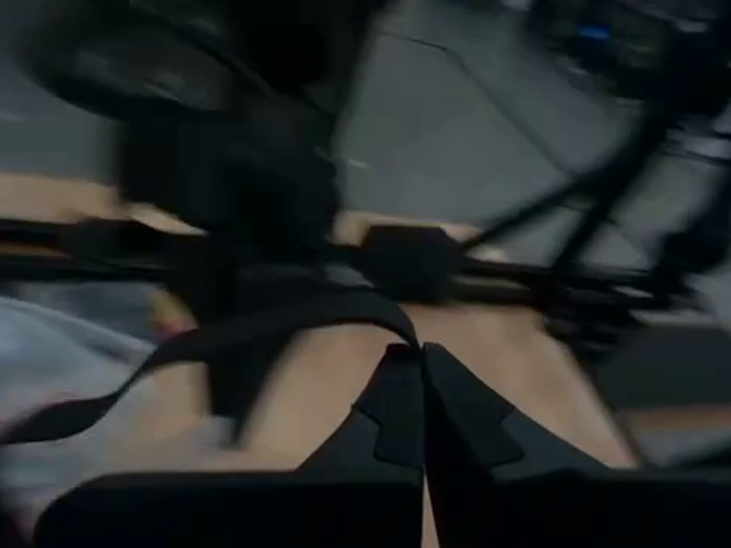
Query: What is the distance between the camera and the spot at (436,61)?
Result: Around 4390 mm.
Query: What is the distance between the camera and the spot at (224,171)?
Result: Around 169 mm.
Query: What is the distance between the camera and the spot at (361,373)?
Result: Around 514 mm.
